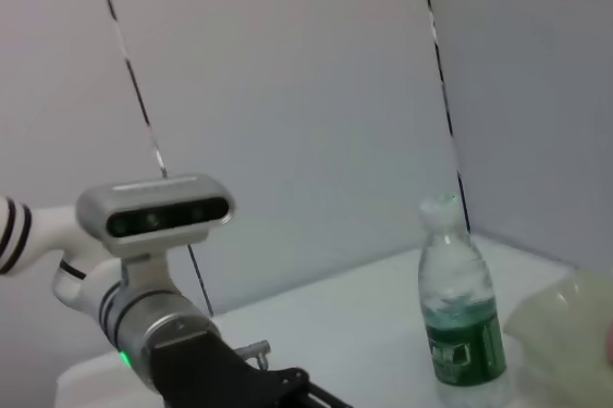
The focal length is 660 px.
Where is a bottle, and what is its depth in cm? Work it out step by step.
Pixel: (455, 288)
Opposite edges: (421, 312), (494, 297)
Size in the image = √((494 - 421)² + (312 - 297)²) = 75 px
Actual size ≈ 5.7 cm
Distance = focal length × actual size / size in the image = 660 × 5.7 / 75 = 50.2 cm
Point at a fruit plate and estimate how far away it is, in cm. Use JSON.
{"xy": [560, 325], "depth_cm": 57.6}
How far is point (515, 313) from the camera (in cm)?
57.8
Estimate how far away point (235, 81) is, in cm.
82.3
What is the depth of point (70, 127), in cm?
77.2
